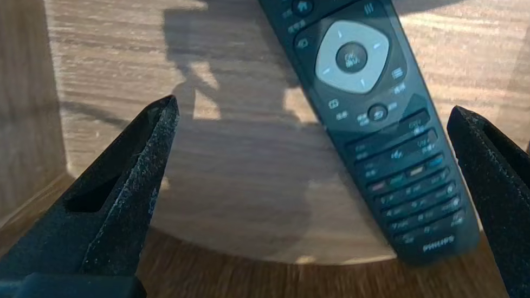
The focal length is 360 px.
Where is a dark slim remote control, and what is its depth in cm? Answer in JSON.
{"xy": [337, 30], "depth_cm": 14.5}
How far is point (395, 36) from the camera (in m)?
0.146
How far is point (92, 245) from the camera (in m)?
0.068
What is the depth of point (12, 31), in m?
0.148
